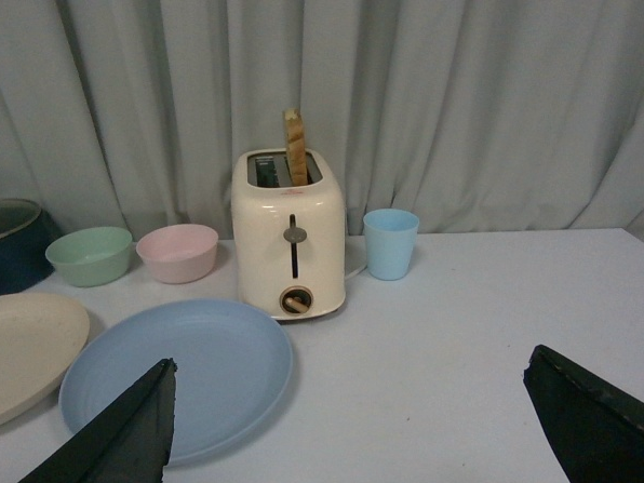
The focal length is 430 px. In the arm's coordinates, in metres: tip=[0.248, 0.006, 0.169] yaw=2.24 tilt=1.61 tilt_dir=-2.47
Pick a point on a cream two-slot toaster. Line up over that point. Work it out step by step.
Cream two-slot toaster: pixel (290, 227)
Going straight down, the gripper lands: below the picture
Error right in the picture ~ -0.022 m
Error up in the picture ~ 0.349 m
Picture right, in the arm's axes = (cos(yaw), sin(yaw)) = (cos(2.24), sin(2.24)) = (-0.620, 0.784)
Picture up, in the arm's axes = (-sin(yaw), cos(yaw)) = (-0.784, -0.620)
Move = error right * picture right + error up * picture up = -0.022 * (-0.620, 0.784) + 0.349 * (-0.784, -0.620) = (-0.260, -0.234) m
New position = tip + move = (0.248, 0.006) + (-0.260, -0.234) = (-0.012, -0.228) m
Distance to move = sqrt((-0.260)**2 + (-0.234)**2) = 0.350 m
Lined up before moving (within 0.02 m)? 0.350 >= 0.02, so no
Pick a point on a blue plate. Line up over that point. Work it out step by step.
Blue plate: pixel (231, 353)
Going straight down, the gripper lands: below the picture
Error right in the picture ~ -0.091 m
Error up in the picture ~ 0.299 m
Picture right, in the arm's axes = (cos(yaw), sin(yaw)) = (cos(2.24), sin(2.24)) = (-0.620, 0.784)
Picture up, in the arm's axes = (-sin(yaw), cos(yaw)) = (-0.784, -0.620)
Move = error right * picture right + error up * picture up = -0.091 * (-0.620, 0.784) + 0.299 * (-0.784, -0.620) = (-0.178, -0.257) m
New position = tip + move = (0.248, 0.006) + (-0.178, -0.257) = (0.070, -0.251) m
Distance to move = sqrt((-0.178)**2 + (-0.257)**2) = 0.313 m
Lined up before moving (within 0.02 m)? 0.313 >= 0.02, so no
